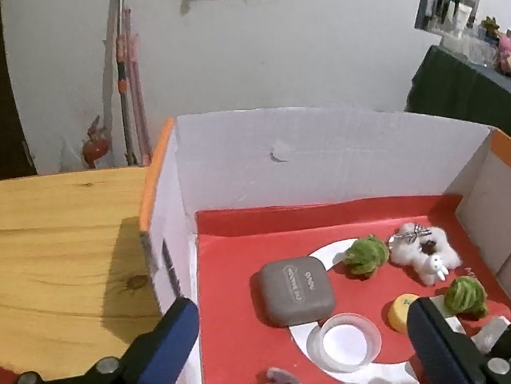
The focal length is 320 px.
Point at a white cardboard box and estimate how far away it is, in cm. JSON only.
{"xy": [328, 148], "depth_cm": 24.0}
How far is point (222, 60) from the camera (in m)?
1.073
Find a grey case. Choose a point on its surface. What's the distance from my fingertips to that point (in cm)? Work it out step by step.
Where the fingertips would meet: at (301, 300), depth: about 13.1 cm
Grey case: at (298, 291), depth: about 20.9 cm
Ahead = object depth - fingertip depth = 20.9 - 13.1 = 7.8 cm
Right of the fingertips: about -0.3 cm
Down from the fingertips: about 1.5 cm
Distance = sqrt(ahead^2 + right^2 + down^2) = sqrt(7.8^2 + (-0.3)^2 + 1.5^2) = 7.9 cm
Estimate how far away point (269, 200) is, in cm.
25.4
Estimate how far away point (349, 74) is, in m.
1.199
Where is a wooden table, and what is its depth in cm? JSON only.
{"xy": [33, 251], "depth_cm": 22.4}
